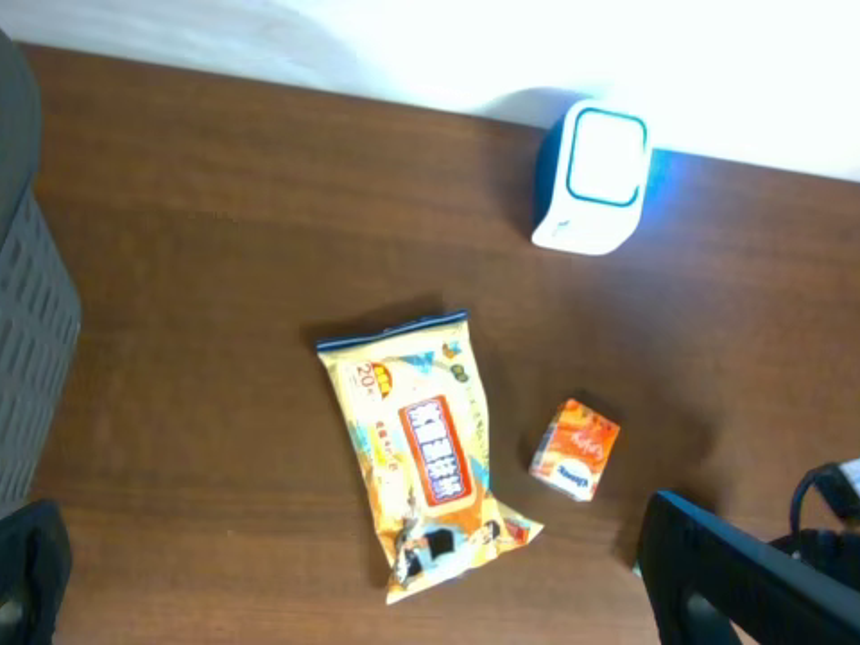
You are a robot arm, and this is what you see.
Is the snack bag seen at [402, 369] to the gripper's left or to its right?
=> Right
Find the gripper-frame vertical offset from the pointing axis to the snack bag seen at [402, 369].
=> Down by 0.183 meters
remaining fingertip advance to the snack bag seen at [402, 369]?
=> ~0.361 meters
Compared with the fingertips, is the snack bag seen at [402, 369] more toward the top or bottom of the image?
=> Top
